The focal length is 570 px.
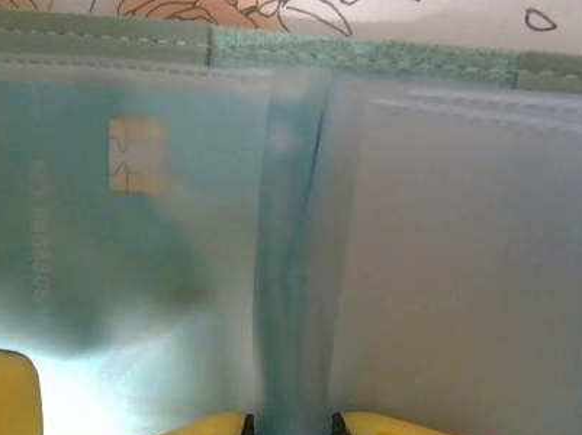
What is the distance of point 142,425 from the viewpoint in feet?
0.321

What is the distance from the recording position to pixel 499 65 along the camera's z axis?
77mm

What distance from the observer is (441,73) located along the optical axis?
0.257 ft

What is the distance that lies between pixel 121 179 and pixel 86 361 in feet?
0.109

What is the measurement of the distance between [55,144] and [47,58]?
13 millimetres

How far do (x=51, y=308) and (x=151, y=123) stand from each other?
37mm

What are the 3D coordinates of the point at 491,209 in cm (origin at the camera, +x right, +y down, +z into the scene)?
(2.7, -0.1, 7.6)

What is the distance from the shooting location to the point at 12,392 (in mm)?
73

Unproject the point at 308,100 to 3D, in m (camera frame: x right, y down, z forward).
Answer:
(0.002, -0.016, 0.080)

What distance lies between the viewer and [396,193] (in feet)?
0.258

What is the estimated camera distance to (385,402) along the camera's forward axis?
0.285 ft

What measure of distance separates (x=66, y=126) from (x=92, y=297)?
28 millimetres

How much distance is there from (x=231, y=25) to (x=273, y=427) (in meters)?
0.065

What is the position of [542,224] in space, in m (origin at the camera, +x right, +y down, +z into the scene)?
(0.033, 0.001, 0.075)

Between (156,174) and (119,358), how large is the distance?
3.3 centimetres

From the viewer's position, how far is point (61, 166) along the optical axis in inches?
3.51

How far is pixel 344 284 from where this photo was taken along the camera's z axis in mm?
84

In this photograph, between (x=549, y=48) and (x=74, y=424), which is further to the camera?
(x=74, y=424)

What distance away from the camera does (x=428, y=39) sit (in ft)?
0.262

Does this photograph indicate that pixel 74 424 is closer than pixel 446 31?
No
